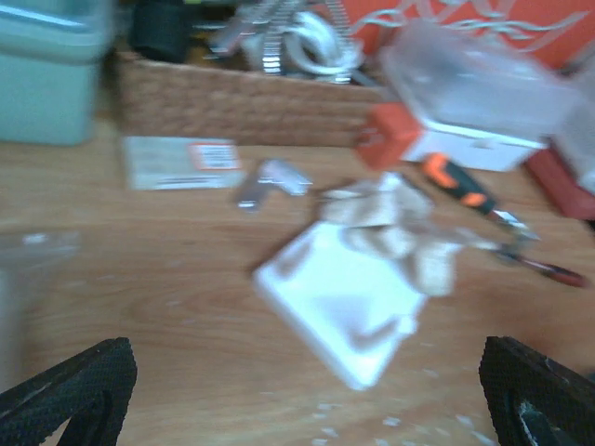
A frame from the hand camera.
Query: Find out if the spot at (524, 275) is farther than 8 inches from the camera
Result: Yes.
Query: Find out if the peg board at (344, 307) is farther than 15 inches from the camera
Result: No.
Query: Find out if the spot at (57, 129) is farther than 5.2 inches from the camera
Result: Yes.
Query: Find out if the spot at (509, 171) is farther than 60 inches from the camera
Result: No.
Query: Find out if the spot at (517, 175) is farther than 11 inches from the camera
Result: Yes.
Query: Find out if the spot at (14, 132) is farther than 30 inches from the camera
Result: No.
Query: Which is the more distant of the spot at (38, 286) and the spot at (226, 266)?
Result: The spot at (226, 266).
